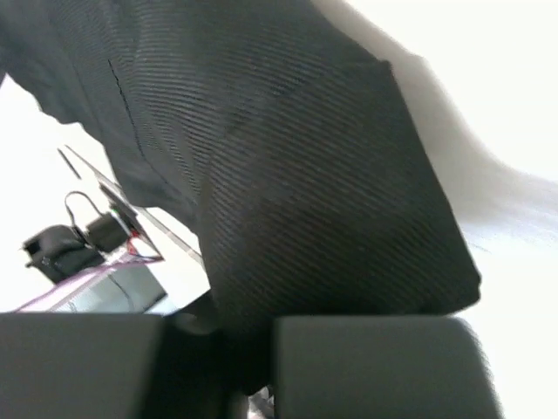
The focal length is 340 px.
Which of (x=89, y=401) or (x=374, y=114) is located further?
(x=374, y=114)

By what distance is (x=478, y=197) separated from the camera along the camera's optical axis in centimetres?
7.7

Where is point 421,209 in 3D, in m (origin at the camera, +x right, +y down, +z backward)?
(0.030, -0.001, -0.071)

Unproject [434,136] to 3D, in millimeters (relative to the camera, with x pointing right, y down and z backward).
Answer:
(35, -17, -76)

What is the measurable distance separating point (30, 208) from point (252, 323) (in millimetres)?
883

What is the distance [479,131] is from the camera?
0.222 feet

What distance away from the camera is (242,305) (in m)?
0.075

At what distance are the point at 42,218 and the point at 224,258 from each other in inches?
34.90

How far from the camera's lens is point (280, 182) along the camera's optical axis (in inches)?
2.90

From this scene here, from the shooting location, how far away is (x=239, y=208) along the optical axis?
76mm

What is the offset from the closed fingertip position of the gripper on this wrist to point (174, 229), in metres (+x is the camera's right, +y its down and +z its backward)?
(-0.109, -0.001, -0.226)

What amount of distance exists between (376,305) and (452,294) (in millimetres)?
16

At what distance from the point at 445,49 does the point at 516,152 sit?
24 millimetres

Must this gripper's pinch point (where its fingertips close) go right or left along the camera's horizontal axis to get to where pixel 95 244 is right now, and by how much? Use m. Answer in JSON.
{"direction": "left", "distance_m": 0.281}

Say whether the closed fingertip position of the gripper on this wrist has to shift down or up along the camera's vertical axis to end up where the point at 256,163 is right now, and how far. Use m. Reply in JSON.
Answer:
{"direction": "up", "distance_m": 0.028}

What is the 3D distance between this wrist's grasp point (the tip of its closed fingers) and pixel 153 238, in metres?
0.401

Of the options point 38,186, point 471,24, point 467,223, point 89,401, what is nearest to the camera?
point 89,401

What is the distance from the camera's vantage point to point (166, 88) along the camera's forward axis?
8.7 centimetres

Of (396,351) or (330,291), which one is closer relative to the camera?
(396,351)

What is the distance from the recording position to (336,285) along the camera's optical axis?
2.82 inches

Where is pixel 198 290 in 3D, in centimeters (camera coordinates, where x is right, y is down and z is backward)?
(-12.0, 11.2, -50.8)

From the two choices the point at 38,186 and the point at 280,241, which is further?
the point at 38,186

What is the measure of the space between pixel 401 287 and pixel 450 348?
1.58 inches

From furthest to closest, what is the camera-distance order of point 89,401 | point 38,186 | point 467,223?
point 38,186, point 467,223, point 89,401

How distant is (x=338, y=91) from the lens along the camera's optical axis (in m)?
0.073

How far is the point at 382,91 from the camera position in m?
0.073

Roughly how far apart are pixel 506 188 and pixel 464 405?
58mm
